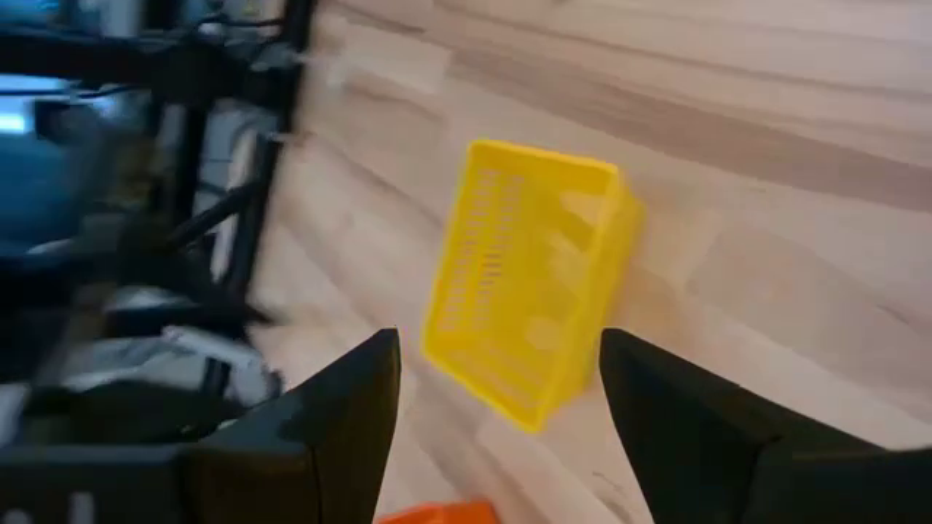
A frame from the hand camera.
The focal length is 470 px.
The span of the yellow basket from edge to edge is 0.11 m.
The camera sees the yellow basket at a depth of 0.33 m.
